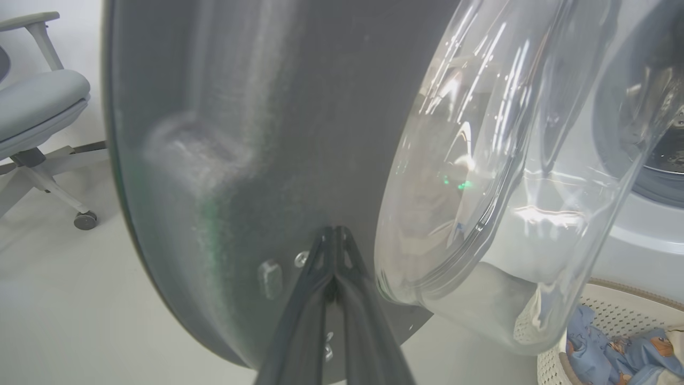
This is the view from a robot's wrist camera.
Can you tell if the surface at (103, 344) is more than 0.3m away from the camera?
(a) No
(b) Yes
b
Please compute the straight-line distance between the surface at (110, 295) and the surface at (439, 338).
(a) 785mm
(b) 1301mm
a
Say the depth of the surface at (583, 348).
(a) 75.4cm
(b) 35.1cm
b
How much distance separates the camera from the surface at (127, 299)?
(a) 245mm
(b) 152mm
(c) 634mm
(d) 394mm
c
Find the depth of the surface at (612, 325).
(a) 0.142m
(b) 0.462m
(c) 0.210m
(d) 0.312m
b
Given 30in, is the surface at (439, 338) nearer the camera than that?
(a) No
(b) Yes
b
